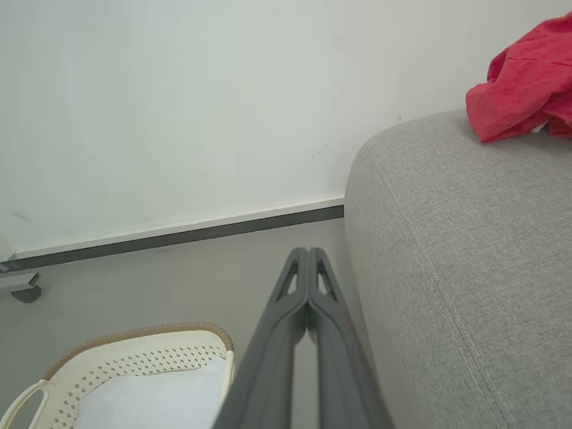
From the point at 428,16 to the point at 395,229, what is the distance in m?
0.500

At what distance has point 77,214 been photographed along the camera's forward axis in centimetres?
83.4

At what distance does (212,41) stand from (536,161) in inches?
22.86

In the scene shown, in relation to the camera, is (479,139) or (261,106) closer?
(479,139)

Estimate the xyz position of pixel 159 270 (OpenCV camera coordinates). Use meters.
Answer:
(-0.344, 0.155, 0.814)

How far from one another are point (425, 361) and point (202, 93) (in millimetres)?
642

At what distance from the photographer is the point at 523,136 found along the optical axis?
0.285 metres

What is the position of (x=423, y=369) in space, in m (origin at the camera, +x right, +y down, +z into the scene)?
(0.100, 0.113, 0.195)

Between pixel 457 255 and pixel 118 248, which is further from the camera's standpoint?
pixel 118 248

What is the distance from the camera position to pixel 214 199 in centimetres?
80.2

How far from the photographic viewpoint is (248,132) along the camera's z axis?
0.694 meters

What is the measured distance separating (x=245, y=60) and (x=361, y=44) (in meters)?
0.233

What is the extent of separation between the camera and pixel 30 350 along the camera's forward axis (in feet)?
2.240

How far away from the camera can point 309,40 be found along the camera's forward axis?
58.4 centimetres

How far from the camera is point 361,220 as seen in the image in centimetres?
37.4

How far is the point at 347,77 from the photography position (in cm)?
62.0

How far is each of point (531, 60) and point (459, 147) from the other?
0.098 m

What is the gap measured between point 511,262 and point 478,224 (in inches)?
1.81

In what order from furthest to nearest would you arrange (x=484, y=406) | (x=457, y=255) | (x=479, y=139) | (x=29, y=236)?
(x=29, y=236) → (x=479, y=139) → (x=457, y=255) → (x=484, y=406)

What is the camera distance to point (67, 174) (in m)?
0.765

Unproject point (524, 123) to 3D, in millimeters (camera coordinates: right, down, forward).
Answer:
(234, -91, 268)

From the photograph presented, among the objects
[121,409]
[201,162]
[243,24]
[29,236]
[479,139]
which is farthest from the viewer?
[29,236]

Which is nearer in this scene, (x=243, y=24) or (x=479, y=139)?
(x=479, y=139)
